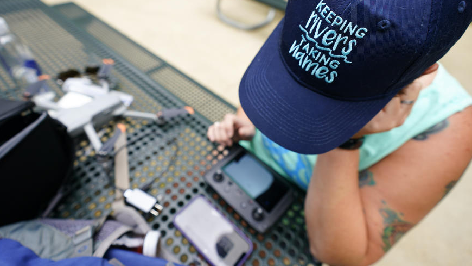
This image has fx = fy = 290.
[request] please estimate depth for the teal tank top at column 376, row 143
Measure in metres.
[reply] 0.490
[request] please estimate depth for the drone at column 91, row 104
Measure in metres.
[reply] 0.601
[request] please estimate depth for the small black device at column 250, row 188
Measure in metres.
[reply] 0.535
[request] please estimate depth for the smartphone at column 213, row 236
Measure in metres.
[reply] 0.473
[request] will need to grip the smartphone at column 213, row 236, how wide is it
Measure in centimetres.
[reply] 7.1
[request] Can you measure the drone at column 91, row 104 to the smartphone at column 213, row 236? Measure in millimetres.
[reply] 366
